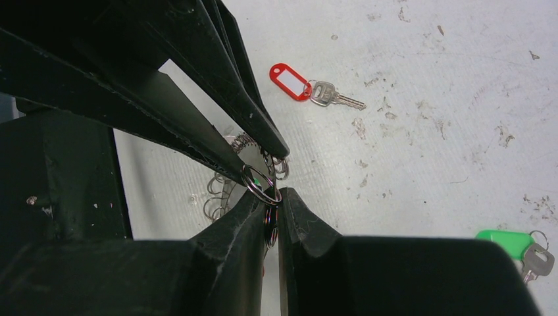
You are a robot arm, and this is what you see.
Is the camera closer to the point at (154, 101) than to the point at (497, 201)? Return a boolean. true
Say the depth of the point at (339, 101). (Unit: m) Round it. 0.28 m.
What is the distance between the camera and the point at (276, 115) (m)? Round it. I'd estimate 0.27 m.
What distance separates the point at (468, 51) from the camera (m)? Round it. 0.29 m, roughly.
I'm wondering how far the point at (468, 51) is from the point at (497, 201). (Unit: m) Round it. I get 0.15 m.
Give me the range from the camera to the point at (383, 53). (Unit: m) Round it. Somewhere near 0.29 m.
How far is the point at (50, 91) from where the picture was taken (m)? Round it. 0.09 m or so.
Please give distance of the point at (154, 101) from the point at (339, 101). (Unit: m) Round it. Looks like 0.21 m.
